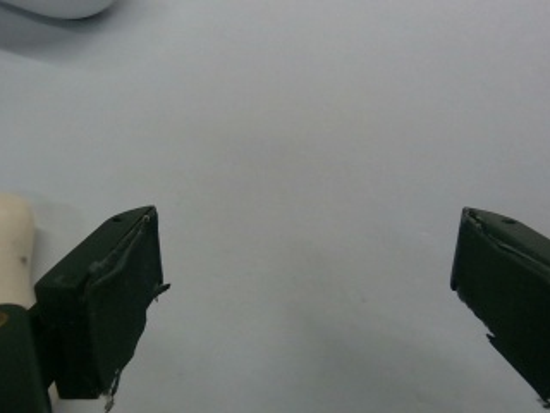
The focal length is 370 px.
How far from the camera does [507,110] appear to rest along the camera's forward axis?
21.1 cm

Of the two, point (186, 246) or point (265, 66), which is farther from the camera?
point (265, 66)

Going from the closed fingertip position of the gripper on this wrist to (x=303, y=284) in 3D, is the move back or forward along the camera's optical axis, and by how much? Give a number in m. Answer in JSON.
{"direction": "forward", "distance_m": 0.040}

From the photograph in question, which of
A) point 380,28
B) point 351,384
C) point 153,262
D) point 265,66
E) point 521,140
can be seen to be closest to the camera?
point 153,262

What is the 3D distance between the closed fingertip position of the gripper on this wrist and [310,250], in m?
0.051

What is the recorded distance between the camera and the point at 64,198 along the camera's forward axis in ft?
0.562

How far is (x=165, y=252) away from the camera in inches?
6.23

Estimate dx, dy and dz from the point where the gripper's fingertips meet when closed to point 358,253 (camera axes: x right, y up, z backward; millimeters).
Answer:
(27, -14, -48)

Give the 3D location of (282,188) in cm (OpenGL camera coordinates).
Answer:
(0.4, 0.9, -17.8)

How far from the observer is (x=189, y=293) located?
0.149 metres

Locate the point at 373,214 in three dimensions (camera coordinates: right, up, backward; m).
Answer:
(0.045, -0.004, -0.171)

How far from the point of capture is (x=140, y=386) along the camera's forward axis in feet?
0.429

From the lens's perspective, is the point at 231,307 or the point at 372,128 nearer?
the point at 231,307

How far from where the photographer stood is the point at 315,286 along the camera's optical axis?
15.2cm

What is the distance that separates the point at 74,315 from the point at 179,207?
0.110 m

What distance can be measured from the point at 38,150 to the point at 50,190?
2.7 centimetres

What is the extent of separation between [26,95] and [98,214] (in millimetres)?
97

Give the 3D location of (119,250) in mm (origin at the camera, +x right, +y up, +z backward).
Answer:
(-31, -9, -75)

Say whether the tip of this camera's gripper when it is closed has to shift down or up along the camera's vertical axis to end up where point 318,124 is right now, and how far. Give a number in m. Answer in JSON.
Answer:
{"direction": "up", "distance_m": 0.050}

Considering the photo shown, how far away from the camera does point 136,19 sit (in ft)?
0.816

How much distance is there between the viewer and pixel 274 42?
239mm

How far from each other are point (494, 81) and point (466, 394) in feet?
0.592

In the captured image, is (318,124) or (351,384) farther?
(318,124)

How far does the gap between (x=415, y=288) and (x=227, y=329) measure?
0.254 feet

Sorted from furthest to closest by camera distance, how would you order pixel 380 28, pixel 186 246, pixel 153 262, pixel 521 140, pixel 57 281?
pixel 380 28 > pixel 521 140 > pixel 186 246 > pixel 153 262 > pixel 57 281

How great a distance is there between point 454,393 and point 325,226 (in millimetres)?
79

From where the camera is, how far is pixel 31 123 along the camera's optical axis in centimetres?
19.6
